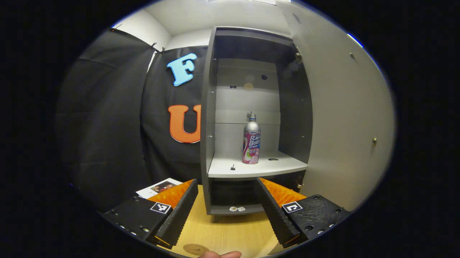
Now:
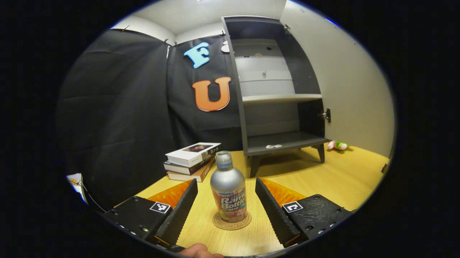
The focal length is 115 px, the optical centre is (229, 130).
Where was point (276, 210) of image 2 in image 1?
on the gripper
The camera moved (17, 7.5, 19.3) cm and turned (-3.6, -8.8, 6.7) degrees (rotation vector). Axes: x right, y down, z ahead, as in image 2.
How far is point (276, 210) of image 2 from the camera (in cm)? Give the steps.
Match in image 1: it moves with the camera, so can't triangulate
Depth ~ 6.8 cm
